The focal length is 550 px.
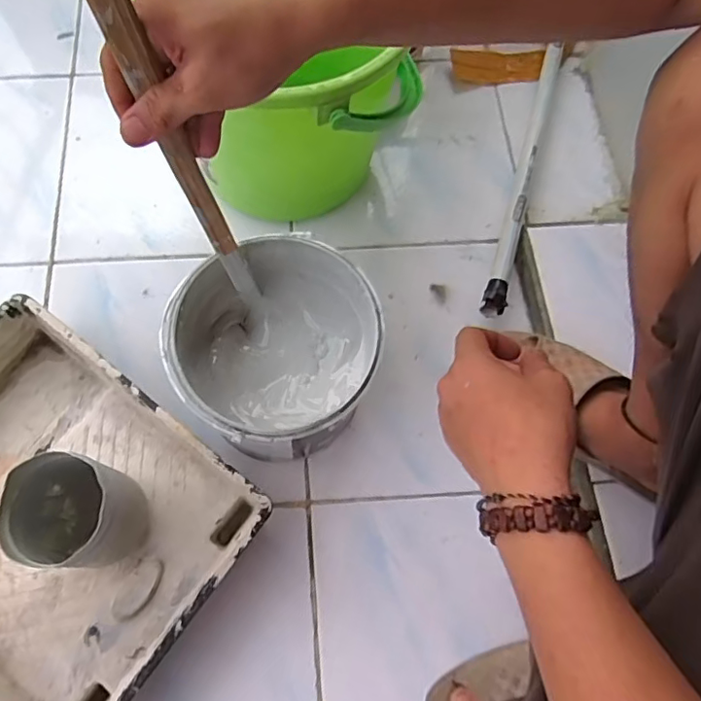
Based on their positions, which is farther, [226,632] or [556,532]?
[226,632]

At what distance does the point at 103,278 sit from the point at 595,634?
0.600 meters

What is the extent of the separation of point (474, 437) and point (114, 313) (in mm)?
476

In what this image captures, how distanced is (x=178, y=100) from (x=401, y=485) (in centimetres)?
45.7

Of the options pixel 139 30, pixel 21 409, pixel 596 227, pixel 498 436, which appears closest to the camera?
pixel 139 30

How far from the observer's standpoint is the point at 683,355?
352 millimetres

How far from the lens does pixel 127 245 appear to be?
660 mm

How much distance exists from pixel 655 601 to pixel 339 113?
410 millimetres

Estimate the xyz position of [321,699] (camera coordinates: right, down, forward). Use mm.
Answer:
(-30, 330, 542)

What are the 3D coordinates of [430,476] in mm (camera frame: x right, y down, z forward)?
(83, 134, 611)

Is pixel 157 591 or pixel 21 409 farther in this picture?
pixel 21 409

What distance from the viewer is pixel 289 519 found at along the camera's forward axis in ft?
1.925

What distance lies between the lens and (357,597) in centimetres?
57.1

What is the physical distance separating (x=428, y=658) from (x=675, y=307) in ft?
1.317

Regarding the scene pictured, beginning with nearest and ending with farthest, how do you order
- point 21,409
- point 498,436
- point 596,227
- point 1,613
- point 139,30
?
point 139,30 < point 498,436 < point 1,613 < point 21,409 < point 596,227

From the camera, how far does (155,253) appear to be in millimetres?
662

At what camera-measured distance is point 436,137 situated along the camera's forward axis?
0.740m

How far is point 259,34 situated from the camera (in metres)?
0.253

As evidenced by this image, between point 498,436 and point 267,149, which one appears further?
point 267,149

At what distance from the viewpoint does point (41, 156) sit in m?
0.691

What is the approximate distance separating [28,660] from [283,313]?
0.391 m

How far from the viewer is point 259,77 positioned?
263 mm

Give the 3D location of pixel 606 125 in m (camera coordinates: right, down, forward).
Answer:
(0.357, -0.318, 0.798)
